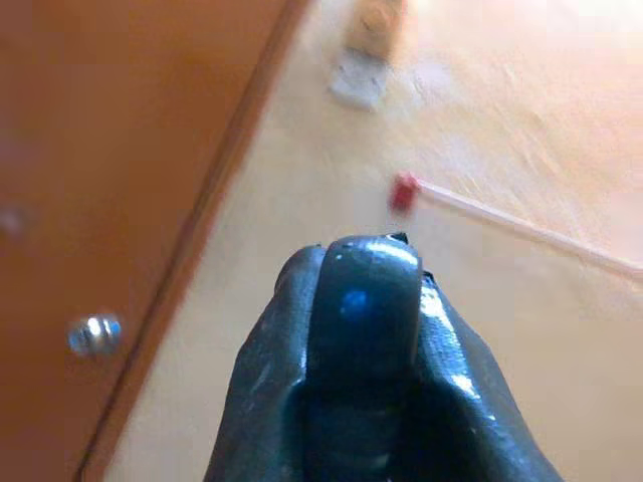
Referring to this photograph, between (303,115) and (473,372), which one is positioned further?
(303,115)

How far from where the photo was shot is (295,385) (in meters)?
0.059

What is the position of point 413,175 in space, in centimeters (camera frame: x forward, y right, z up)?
(59.5, 13.3, 8.9)

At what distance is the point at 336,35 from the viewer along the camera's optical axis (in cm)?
61.1

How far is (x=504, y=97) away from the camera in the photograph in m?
0.619

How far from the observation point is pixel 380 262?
63 mm

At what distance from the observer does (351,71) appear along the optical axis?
1.989ft

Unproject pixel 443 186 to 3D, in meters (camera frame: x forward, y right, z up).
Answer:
(0.596, 0.177, 0.073)

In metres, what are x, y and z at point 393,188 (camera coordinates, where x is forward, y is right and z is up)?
(0.589, 0.103, 0.070)

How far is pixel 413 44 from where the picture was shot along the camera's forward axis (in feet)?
2.018

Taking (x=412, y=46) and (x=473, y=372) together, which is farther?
(x=412, y=46)

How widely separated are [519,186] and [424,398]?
0.617 metres

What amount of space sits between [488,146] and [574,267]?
215mm

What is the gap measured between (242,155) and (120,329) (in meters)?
0.312

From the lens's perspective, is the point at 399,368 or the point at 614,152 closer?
the point at 399,368

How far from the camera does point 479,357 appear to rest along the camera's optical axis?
65mm

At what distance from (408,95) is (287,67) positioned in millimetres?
185

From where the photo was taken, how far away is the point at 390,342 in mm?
60

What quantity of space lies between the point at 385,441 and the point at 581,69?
29.44 inches

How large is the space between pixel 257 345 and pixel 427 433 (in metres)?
0.029

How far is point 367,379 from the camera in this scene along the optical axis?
6.0 cm
